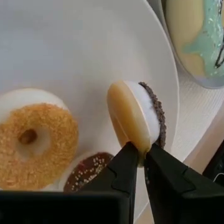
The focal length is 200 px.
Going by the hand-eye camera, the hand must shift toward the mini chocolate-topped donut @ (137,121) up.
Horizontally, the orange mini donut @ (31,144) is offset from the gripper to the left.
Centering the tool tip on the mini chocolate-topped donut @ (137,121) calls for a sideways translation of 0.1cm right.
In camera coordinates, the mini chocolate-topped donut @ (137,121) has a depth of 9.6cm.
